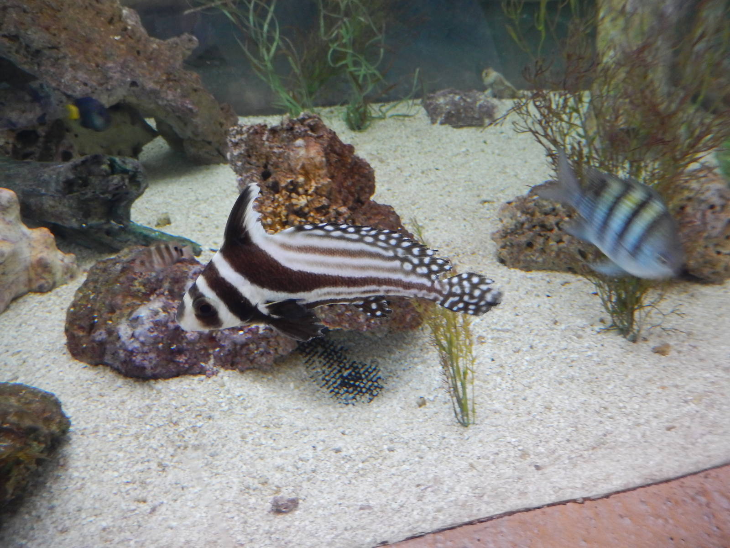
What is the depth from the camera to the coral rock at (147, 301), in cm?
56.0
